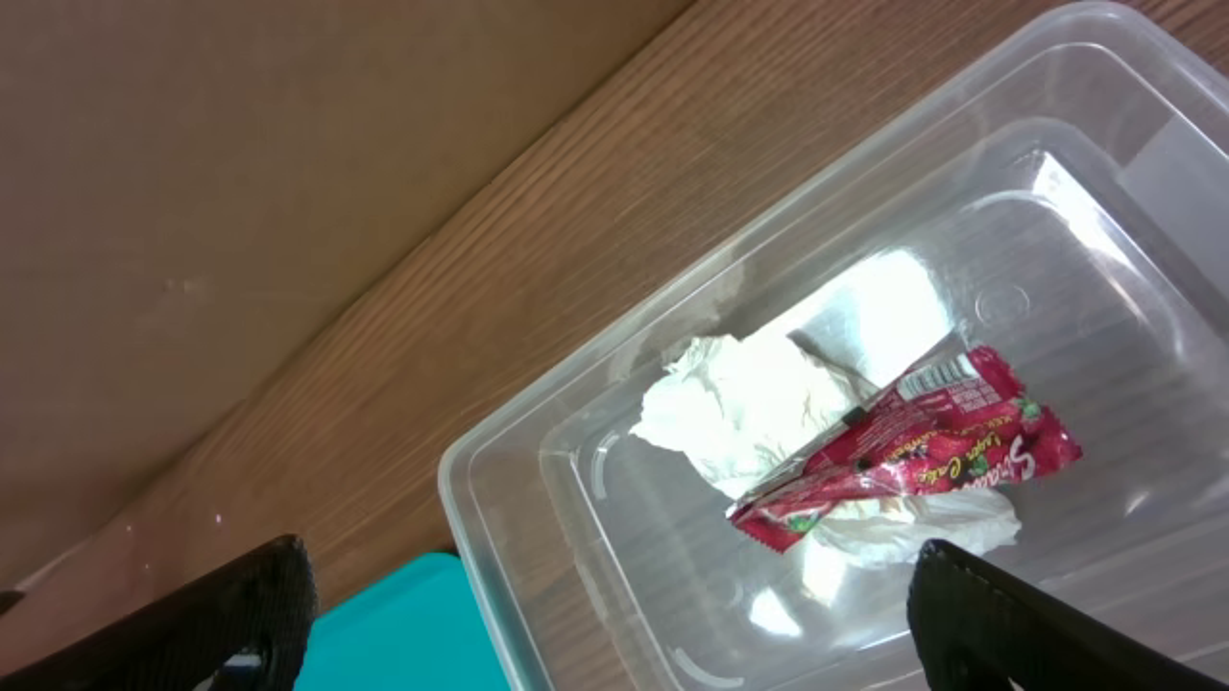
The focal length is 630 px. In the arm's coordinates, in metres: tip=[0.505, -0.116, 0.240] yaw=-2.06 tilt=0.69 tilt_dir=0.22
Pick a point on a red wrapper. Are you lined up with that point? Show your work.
Red wrapper: pixel (953, 432)
Going straight down, the gripper lands at: (821, 457)
Error right in the picture ≈ 0.050 m
Error up in the picture ≈ 0.011 m
Picture right, in the arm's axes = (cos(yaw), sin(yaw)) = (cos(-2.06), sin(-2.06)) = (-0.470, -0.883)
Picture up, in the arm's axes = (-sin(yaw), cos(yaw)) = (0.883, -0.470)
Move = error right × picture right + error up × picture up = 0.050 × (-0.470, -0.883) + 0.011 × (0.883, -0.470) = (-0.014, -0.049) m
Goal = tip + move = (0.505, -0.116) + (-0.014, -0.049) = (0.491, -0.165) m
Distance to move = √((-0.014)² + (-0.049)²) = 0.051 m
Lined up (within 0.02 m)? 0.051 ≥ 0.02, so no
